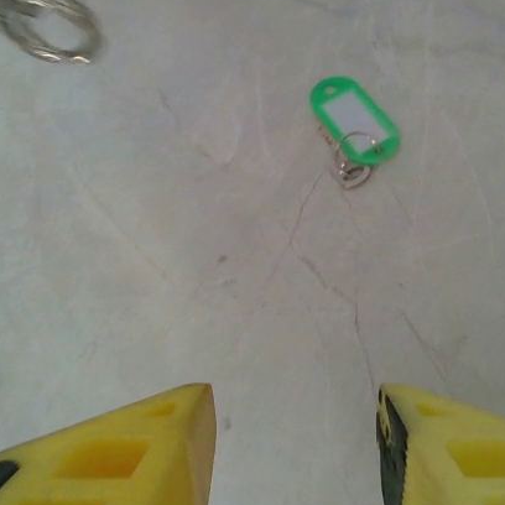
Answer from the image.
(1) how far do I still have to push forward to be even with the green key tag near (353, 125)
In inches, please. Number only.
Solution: 5.1
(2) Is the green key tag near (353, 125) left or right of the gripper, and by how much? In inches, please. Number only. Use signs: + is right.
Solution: +1.0
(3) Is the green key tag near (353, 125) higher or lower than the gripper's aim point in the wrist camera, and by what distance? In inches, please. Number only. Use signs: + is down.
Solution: -0.8
